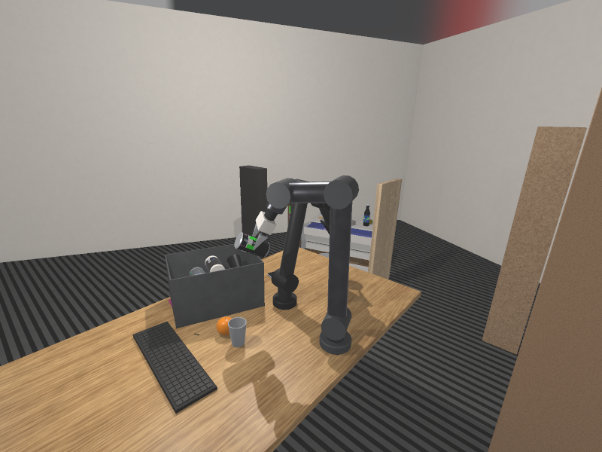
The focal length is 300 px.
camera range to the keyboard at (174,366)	1024 mm.
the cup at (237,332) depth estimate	1110 mm.
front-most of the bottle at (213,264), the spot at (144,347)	The spot at (144,347).
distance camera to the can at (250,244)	1135 mm.
